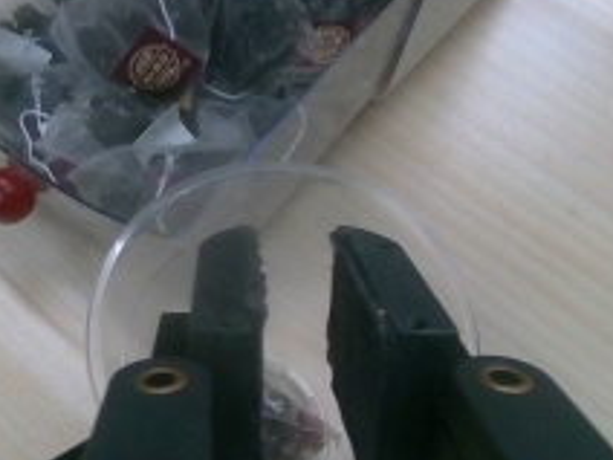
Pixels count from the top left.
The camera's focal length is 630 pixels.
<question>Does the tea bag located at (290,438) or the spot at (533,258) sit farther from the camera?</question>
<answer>the spot at (533,258)</answer>
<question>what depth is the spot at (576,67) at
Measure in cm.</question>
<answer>29.8 centimetres</answer>
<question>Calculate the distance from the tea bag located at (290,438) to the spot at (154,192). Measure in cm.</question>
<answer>7.4 centimetres</answer>
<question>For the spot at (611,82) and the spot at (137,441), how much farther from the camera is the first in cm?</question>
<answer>23.8 centimetres</answer>
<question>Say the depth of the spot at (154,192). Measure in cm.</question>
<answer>16.7 centimetres</answer>
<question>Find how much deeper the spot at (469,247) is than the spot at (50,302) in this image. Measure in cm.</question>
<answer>4.0 centimetres</answer>
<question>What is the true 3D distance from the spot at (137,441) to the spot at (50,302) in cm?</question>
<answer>15.7 centimetres</answer>
